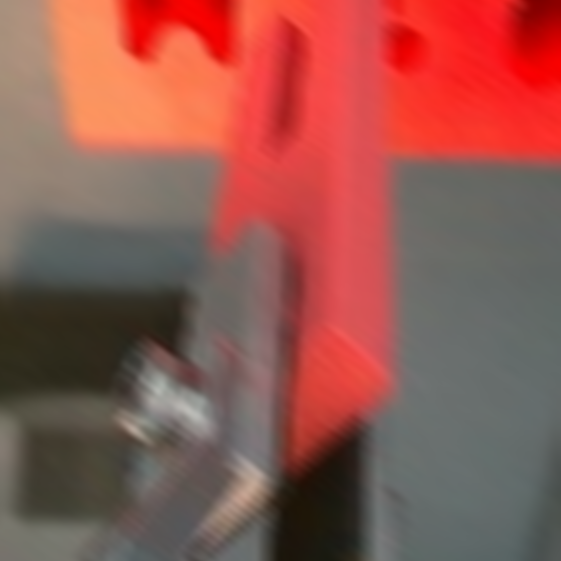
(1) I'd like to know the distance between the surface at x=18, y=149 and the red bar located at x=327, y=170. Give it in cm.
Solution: 28.0 cm.
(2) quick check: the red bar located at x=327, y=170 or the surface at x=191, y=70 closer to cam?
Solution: The red bar located at x=327, y=170.
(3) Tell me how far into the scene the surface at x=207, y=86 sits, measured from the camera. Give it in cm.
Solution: 32.1 cm.
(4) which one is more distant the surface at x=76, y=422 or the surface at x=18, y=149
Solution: The surface at x=76, y=422.
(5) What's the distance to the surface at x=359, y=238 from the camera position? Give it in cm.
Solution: 14.8 cm.
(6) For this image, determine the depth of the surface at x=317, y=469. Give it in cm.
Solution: 14.5 cm.
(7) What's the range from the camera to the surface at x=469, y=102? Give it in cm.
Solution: 32.0 cm.
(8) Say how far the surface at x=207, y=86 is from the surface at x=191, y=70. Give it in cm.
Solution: 0.8 cm.
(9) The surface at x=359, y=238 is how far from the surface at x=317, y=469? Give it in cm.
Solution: 3.1 cm.
